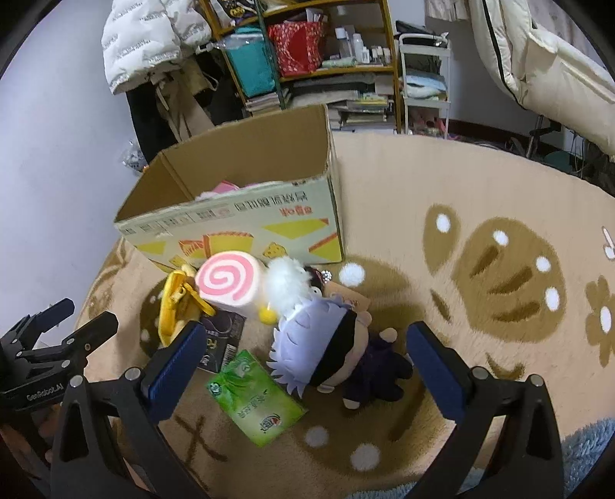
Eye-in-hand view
**Question:** distance camera the green packet seen at (256, 399)
Use m.
**Answer:** 0.159 meters

**Question:** distance camera the tan patterned rug seen at (442, 180)
Use m.
**Answer:** 0.278 meters

**Question:** distance camera the cardboard box seen at (246, 227)
Use m.
**Answer:** 0.197 meters

**Question:** distance camera the surface at (368, 381)
Use m.
**Answer:** 0.152 meters

**Question:** distance camera the surface at (248, 316)
Use m.
**Answer:** 0.219 meters

